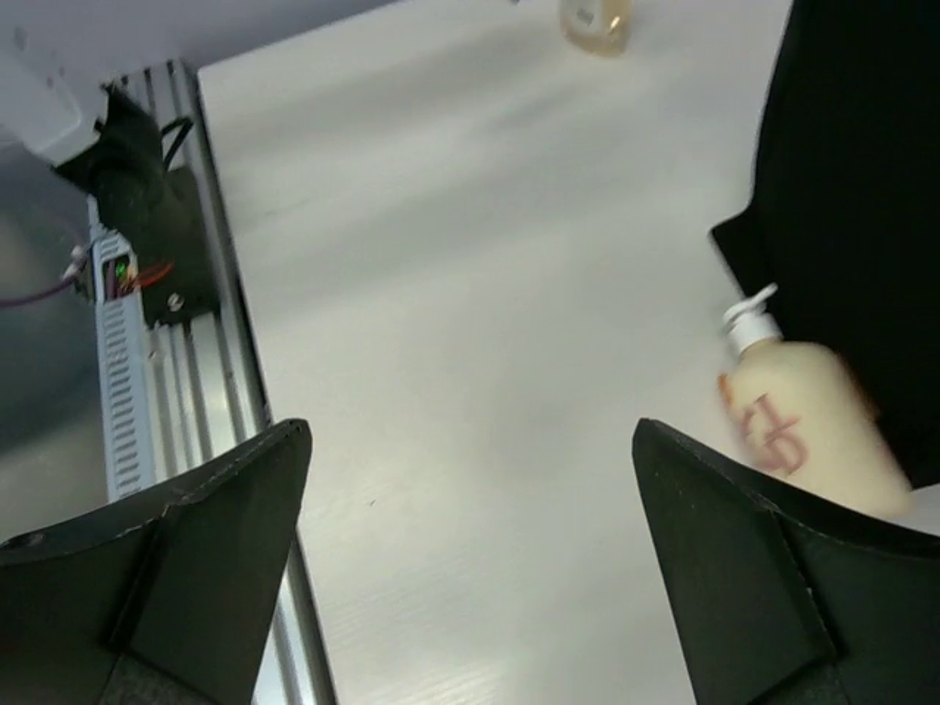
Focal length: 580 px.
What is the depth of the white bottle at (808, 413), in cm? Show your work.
True size ≈ 7.7 cm
Edge pixels: (748, 446), (857, 388)
Apparent size = sqrt((857 - 748)^2 + (446 - 388)^2) = 123 px
Depth = focal length * true size / apparent size = 580 * 7.7 / 123 = 36.3 cm
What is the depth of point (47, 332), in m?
0.56
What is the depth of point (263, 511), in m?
0.12
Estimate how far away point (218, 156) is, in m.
0.65
